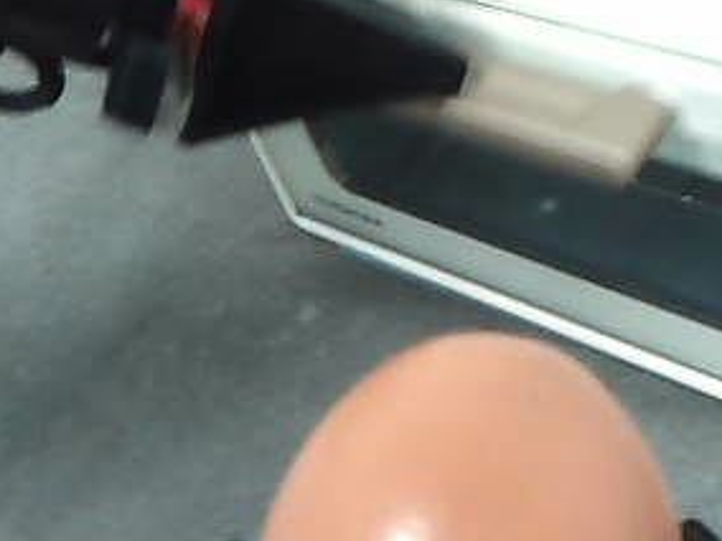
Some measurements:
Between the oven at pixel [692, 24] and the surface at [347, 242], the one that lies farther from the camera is the surface at [347, 242].
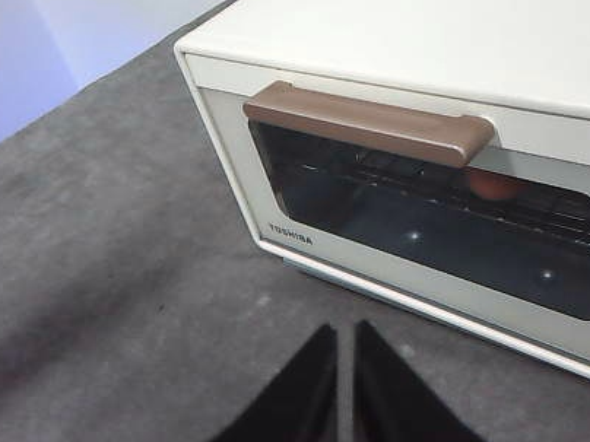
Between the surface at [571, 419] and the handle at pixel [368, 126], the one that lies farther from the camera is the surface at [571, 419].
